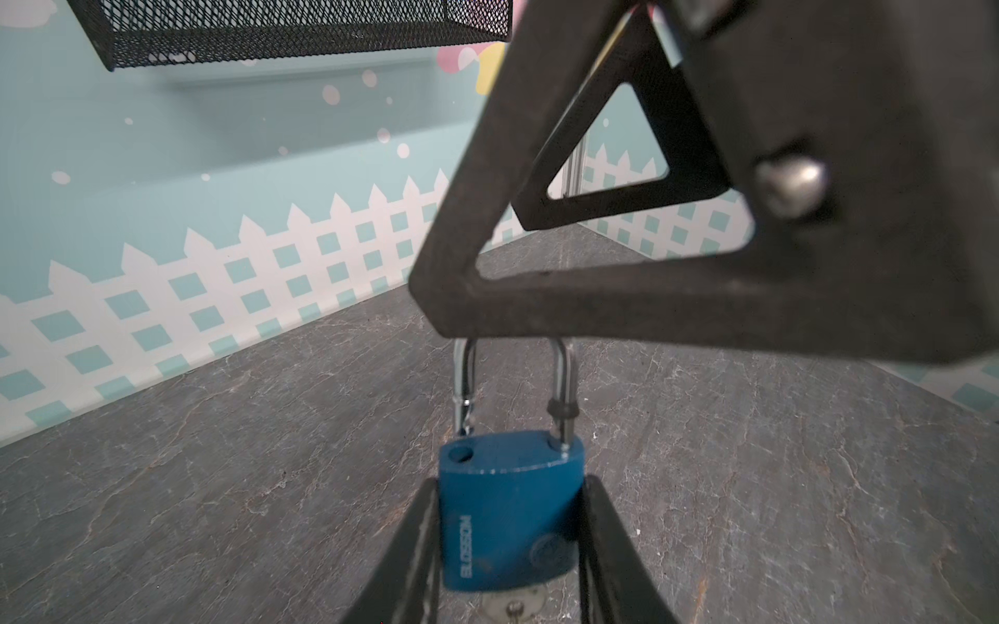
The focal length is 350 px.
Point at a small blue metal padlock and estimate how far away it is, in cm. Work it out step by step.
Pixel: (511, 477)
Edge pixels: (439, 465), (582, 465)
Span in the image = 582 - 439 = 143 px
Actual span ≈ 3.6 cm
Distance = focal length · actual span / span in the image = 350 · 3.6 / 143 = 8.8 cm
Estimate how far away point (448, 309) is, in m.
0.072
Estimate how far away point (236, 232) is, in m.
0.473
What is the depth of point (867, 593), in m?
0.282
